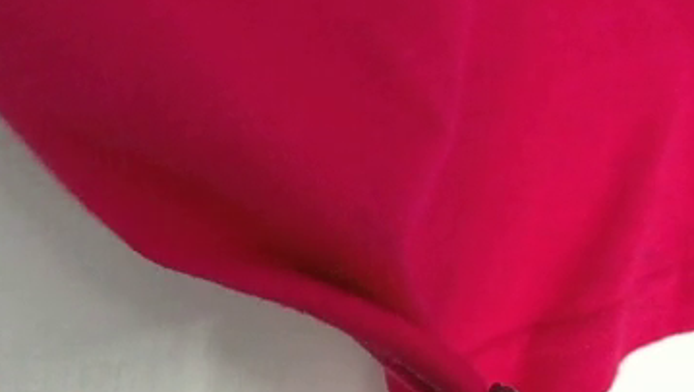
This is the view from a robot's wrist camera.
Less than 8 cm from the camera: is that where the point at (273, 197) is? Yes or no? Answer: No.
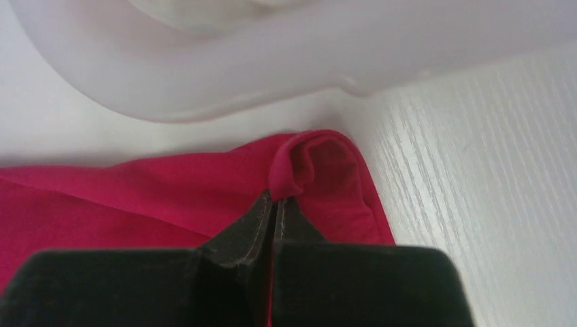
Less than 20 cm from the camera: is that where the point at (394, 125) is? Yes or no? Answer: Yes.
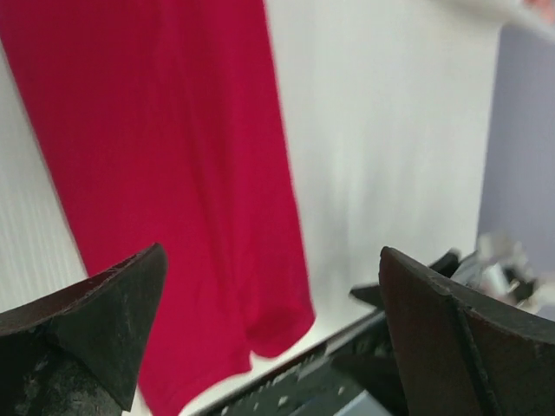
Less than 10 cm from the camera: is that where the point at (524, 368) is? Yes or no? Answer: Yes.
